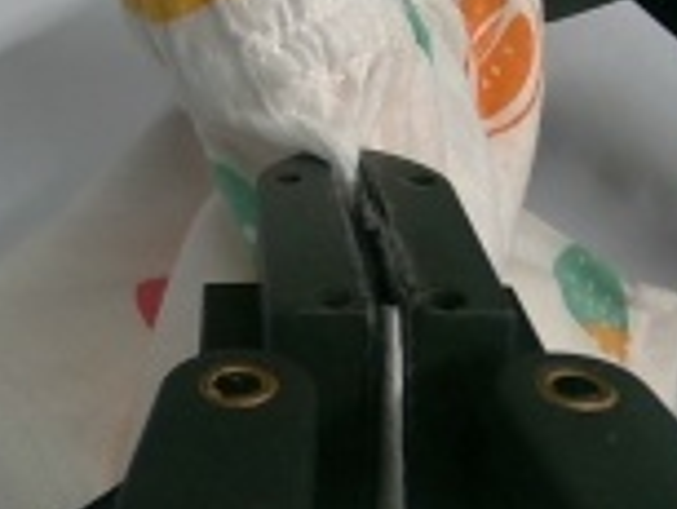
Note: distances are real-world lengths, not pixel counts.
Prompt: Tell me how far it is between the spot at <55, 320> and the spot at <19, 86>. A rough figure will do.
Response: 2 inches

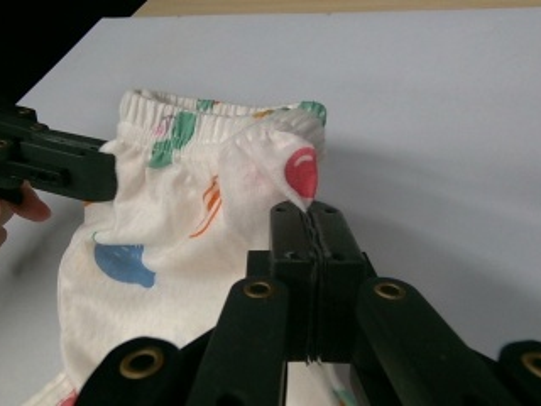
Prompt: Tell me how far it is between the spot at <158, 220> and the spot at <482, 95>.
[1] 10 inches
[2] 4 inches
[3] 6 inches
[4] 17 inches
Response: [3] 6 inches

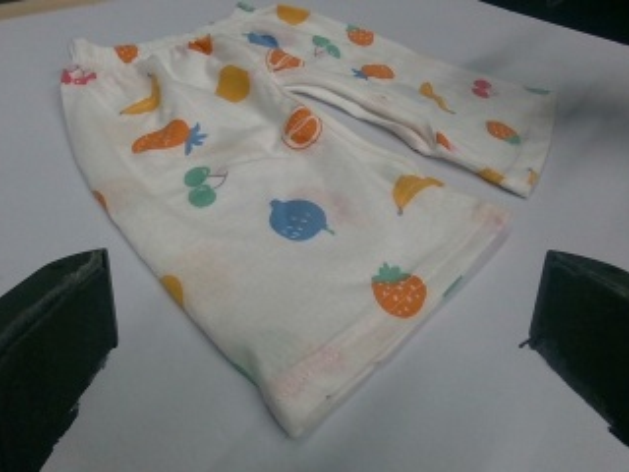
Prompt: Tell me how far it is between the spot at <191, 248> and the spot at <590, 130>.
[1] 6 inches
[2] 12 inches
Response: [2] 12 inches

